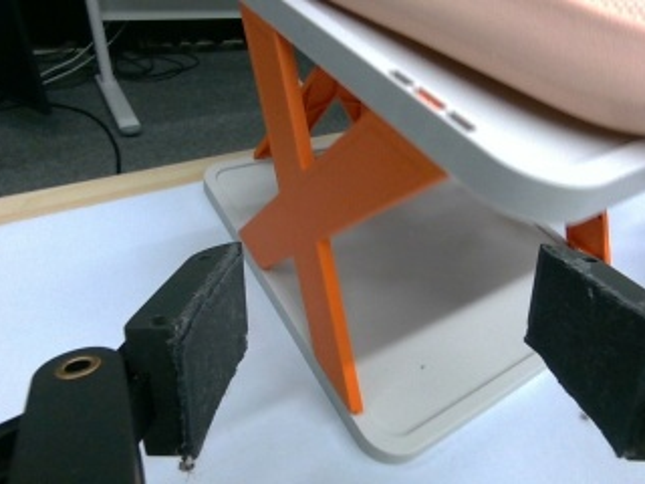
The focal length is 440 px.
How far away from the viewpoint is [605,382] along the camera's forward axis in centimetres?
7.4

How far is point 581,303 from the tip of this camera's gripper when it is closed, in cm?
4.6

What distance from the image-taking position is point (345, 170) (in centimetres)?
16.8

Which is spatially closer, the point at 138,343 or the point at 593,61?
the point at 138,343

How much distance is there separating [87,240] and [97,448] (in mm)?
283

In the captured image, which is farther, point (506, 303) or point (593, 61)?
point (506, 303)

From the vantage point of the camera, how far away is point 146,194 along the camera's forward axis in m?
0.34

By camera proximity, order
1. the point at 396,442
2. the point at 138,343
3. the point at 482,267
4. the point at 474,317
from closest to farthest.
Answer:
the point at 138,343 < the point at 396,442 < the point at 474,317 < the point at 482,267

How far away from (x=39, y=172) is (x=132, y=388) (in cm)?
154.6

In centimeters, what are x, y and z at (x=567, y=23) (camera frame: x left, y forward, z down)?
(-6.6, 11.4, -5.9)

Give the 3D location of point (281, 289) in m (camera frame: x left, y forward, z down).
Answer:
(0.025, 0.275, 0.030)

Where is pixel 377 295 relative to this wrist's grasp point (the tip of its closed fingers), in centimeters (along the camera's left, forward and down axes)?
(-2.0, 17.3, 2.7)

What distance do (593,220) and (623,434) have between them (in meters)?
0.30

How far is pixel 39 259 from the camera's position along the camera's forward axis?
0.28 metres

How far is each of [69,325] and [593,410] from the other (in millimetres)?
261

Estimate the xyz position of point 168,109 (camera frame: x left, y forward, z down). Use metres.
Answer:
(0.584, 1.706, -0.503)

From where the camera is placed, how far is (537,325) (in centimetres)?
9.4

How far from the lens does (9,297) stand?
26.3 cm

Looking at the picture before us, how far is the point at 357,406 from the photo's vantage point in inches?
8.70

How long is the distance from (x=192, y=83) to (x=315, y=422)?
1901mm

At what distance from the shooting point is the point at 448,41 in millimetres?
136

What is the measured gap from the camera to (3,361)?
0.771ft

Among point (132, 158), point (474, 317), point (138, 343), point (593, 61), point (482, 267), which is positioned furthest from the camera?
point (132, 158)

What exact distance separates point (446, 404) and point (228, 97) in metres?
1.81

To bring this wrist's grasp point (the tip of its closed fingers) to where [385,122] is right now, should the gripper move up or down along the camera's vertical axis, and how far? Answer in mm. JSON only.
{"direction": "up", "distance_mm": 47}

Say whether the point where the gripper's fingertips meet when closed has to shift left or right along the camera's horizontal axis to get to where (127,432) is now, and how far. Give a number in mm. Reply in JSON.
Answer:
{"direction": "left", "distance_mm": 40}

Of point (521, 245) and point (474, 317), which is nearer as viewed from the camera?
point (474, 317)
